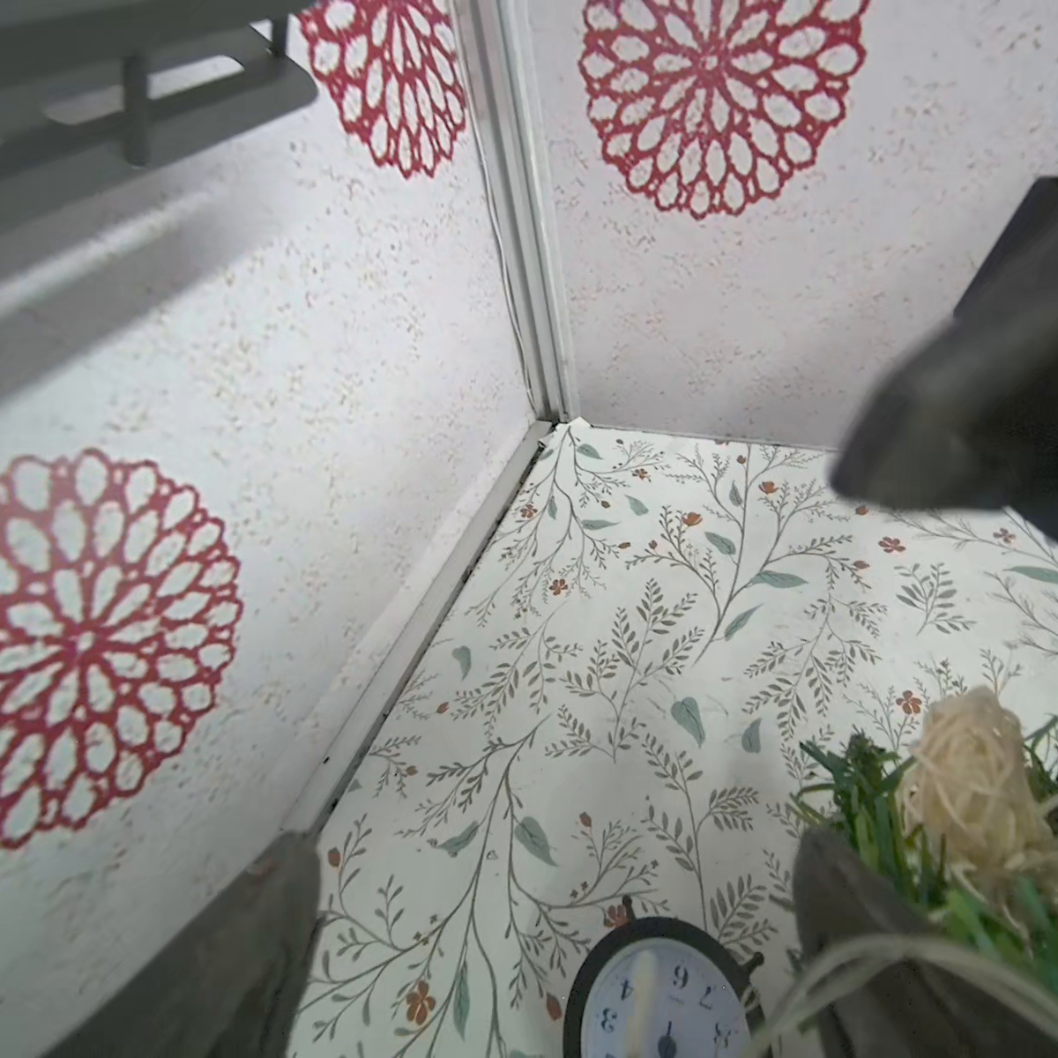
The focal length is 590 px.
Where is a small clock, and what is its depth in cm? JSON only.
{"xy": [658, 994], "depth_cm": 25.5}
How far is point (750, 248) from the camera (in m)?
0.524
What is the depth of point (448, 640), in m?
0.452
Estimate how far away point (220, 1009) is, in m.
0.075
